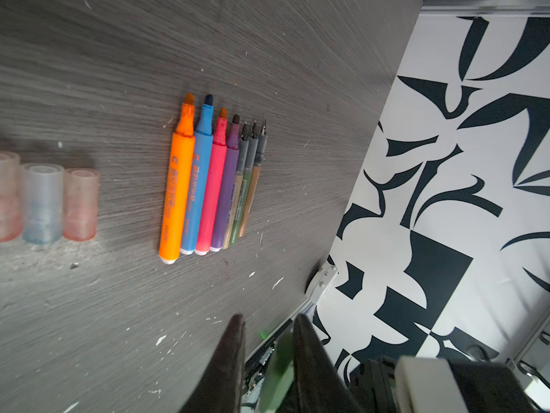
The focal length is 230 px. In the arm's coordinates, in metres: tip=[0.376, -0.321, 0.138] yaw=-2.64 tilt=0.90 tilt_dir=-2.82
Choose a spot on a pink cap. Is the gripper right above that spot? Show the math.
Pink cap: at (81, 178)
Going straight down, the gripper lands at: (125, 209)
Offset right in the picture ≈ -0.016 m
Offset up in the picture ≈ 0.035 m
Picture right, in the arm's axes = (cos(yaw), sin(yaw)) = (cos(-2.64), sin(-2.64)) = (-0.877, -0.481)
Picture up, in the arm's axes = (-sin(yaw), cos(yaw)) = (0.481, -0.877)
Move = offset right × picture right + offset up × picture up = -0.016 × (-0.877, -0.481) + 0.035 × (0.481, -0.877) = (0.031, -0.023) m
New position = tip + move = (0.376, -0.321) + (0.031, -0.023) = (0.407, -0.344) m
Length of the move = √(0.031² + (-0.023)²) = 0.039 m
Lined up (within 0.02 m)? 0.039 ≥ 0.02, so no
